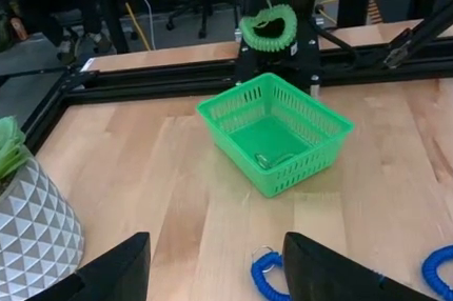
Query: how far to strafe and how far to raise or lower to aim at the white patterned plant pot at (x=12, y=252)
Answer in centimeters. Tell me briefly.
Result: That's 16.2 centimetres left and 9.4 centimetres down.
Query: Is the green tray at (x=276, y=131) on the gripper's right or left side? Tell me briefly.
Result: Looks like right.
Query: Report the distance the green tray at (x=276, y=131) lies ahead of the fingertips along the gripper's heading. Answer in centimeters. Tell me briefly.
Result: The green tray at (x=276, y=131): 34.9 centimetres.
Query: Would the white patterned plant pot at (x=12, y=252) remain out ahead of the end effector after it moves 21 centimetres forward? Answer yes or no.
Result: No.
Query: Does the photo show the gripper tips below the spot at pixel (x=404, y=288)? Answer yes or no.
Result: No.
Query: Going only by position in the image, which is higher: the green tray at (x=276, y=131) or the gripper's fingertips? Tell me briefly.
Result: The green tray at (x=276, y=131) is higher in the image.
